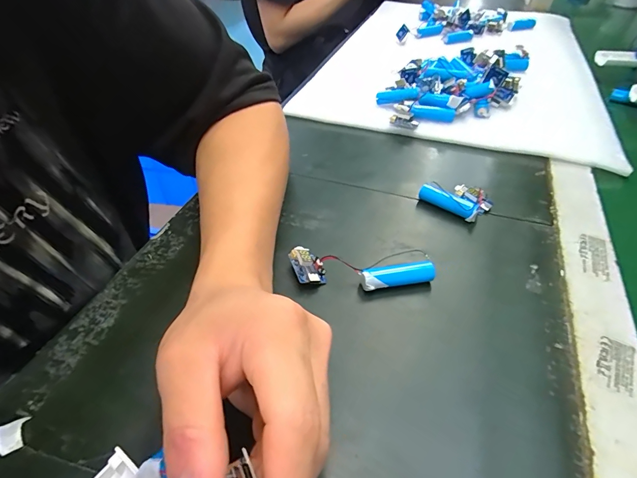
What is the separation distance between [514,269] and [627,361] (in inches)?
3.24

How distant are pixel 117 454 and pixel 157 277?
13.0 centimetres

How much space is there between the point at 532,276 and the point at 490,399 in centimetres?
10.4

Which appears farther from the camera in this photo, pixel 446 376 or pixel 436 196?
pixel 436 196

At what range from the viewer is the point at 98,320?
0.246 m

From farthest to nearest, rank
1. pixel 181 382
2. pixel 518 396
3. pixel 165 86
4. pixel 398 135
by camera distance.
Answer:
1. pixel 398 135
2. pixel 165 86
3. pixel 518 396
4. pixel 181 382

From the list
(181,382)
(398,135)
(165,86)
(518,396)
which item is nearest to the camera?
(181,382)

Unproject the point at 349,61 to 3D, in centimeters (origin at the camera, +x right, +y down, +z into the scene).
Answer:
(8.0, -46.4, 98.4)

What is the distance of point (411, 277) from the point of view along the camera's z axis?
0.844 feet

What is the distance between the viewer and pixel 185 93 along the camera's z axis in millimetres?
282

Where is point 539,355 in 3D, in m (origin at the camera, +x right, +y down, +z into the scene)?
(0.133, 0.070, 0.227)

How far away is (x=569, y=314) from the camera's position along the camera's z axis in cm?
24.8

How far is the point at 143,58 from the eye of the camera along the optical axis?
9.94 inches

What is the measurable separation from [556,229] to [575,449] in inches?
6.86

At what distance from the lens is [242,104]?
312 mm

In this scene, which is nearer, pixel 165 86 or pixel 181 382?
pixel 181 382

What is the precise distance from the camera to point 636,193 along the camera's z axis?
0.532m

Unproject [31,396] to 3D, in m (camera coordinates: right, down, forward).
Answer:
(-0.160, 0.088, 0.210)

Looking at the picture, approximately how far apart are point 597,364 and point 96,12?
362 millimetres

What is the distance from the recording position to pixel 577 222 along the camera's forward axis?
0.315m

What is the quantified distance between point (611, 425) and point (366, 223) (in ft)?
0.646

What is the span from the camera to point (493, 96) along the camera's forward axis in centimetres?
44.7
